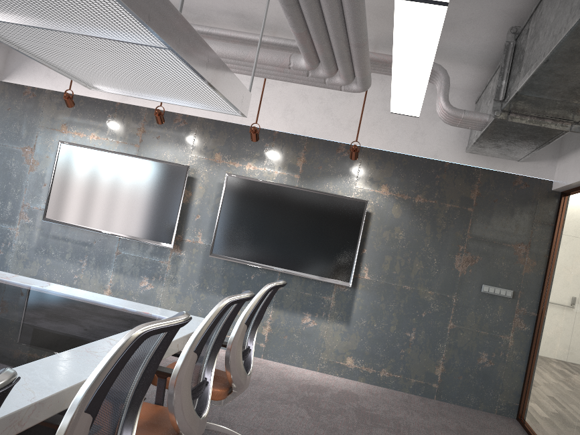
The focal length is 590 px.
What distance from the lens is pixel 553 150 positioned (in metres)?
6.24

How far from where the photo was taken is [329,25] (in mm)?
3762

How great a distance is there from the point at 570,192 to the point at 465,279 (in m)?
1.37

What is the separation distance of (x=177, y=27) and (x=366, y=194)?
3770mm

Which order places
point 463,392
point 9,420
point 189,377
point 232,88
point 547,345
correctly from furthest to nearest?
point 463,392 → point 547,345 → point 232,88 → point 189,377 → point 9,420

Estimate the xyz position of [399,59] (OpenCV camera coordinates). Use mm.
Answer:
(557, -802, 3014)

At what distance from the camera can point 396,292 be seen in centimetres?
643

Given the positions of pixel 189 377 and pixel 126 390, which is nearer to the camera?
pixel 126 390

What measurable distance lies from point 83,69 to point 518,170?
4424mm

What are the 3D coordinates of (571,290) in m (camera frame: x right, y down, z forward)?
(2.55, 0.66, 5.32)

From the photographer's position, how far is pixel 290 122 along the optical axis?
671 cm

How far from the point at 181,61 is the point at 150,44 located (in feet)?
1.06

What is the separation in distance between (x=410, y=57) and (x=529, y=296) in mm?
4133

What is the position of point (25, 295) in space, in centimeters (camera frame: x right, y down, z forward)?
(-167, 49, 379)

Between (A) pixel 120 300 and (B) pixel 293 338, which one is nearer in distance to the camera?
(A) pixel 120 300

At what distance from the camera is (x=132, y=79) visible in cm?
429

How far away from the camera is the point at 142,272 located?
6898 millimetres

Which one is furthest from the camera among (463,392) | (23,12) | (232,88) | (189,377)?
(463,392)

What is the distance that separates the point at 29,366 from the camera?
240 cm

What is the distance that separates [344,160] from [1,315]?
4.20m

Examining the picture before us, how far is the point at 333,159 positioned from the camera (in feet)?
21.7

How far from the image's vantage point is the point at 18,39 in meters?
3.76

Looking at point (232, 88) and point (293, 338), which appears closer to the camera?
point (232, 88)
